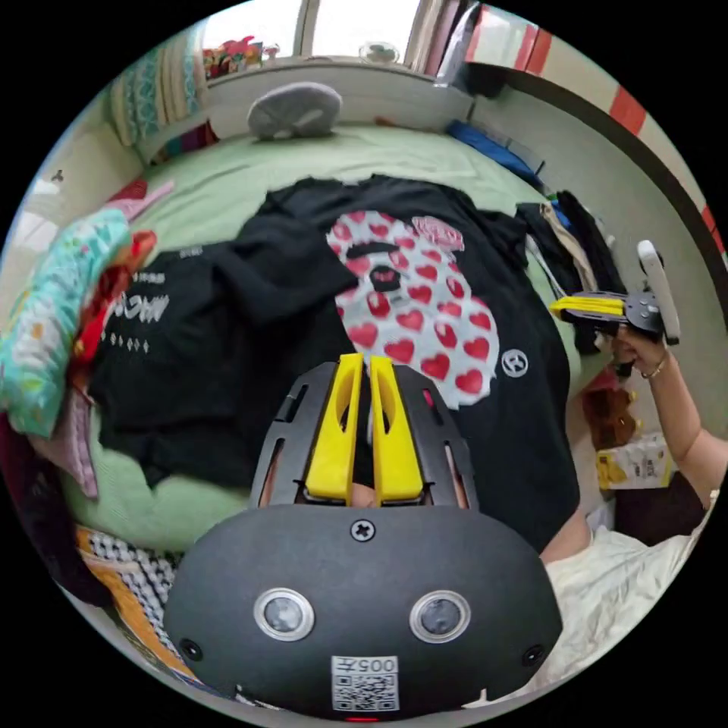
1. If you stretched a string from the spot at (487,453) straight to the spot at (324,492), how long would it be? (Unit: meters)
0.274 m
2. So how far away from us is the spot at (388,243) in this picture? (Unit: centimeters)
32.4 cm
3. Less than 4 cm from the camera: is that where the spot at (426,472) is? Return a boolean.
false
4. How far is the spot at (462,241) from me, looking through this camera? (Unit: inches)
14.1 in
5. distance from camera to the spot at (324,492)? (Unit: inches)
2.4 in
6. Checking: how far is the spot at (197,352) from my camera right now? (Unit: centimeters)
22.0 cm
